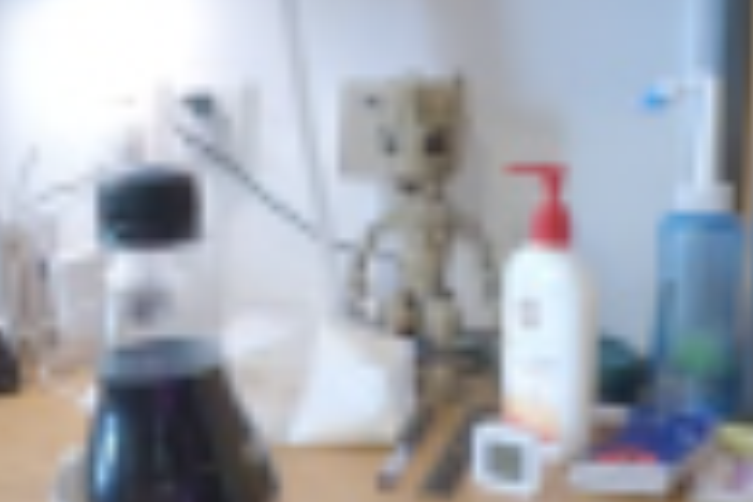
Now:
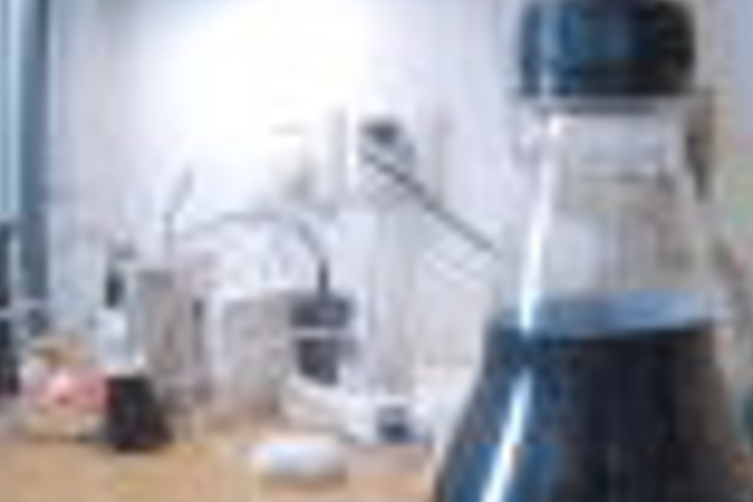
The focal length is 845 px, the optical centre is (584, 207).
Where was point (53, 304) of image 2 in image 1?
out of view
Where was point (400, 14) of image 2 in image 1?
out of view
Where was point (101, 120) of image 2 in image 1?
out of view
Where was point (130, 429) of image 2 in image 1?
out of view
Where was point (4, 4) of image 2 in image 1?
out of view
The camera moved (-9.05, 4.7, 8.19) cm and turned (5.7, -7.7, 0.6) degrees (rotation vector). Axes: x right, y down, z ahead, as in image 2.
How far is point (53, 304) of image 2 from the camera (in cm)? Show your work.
Match in image 1: out of view, so can't triangulate
Depth ≈ 74.6 cm
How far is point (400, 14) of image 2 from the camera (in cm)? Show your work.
Match in image 1: out of view, so can't triangulate
Depth ≈ 71.5 cm
